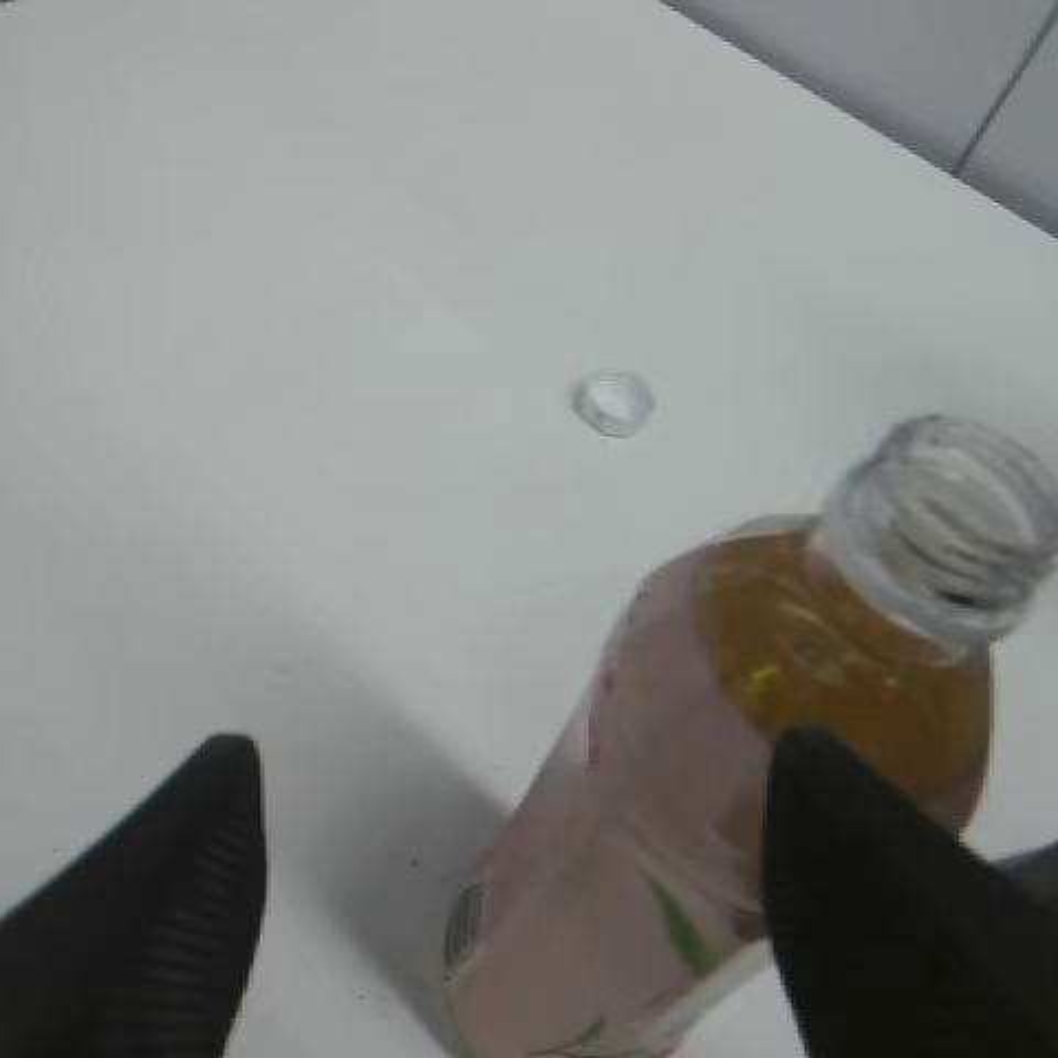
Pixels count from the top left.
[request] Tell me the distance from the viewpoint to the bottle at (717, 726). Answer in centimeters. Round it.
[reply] 17 cm
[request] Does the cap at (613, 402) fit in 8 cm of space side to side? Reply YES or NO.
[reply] YES
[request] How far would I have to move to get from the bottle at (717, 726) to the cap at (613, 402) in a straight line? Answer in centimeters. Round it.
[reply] 30 cm
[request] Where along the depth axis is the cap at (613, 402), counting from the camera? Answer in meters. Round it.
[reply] 0.46 m
